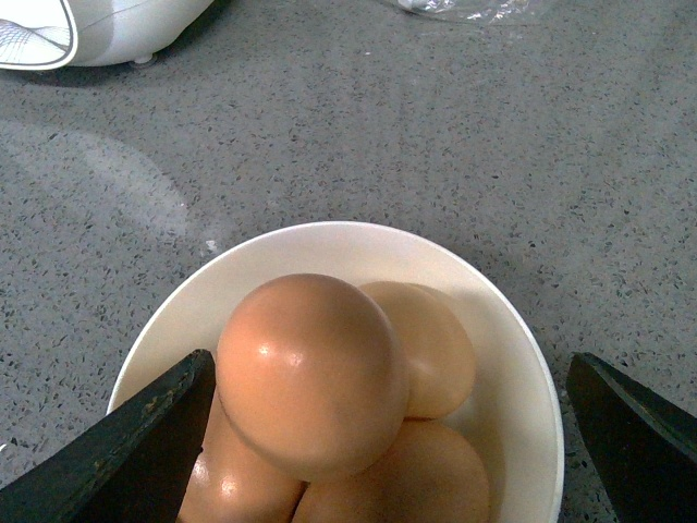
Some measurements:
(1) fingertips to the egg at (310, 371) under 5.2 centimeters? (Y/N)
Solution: Y.
